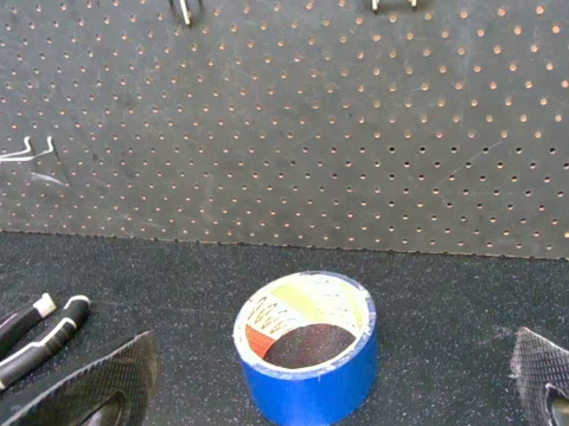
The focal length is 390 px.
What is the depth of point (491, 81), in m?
0.297
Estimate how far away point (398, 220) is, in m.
0.365
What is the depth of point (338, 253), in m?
0.385
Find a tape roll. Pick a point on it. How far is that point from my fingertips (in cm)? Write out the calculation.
Where the fingertips would meet: pixel (335, 335), depth ≈ 9.9 cm
Tape roll: pixel (334, 374), depth ≈ 21.7 cm
Forward = object depth − fingertip depth = 21.7 − 9.9 = 11.8 cm
Right of the fingertips ≈ 0.0 cm
Down from the fingertips ≈ 5.8 cm
Distance = √(forward² + right² + down²) = √(11.8² + 0.0² + 5.8²) = 13.1 cm
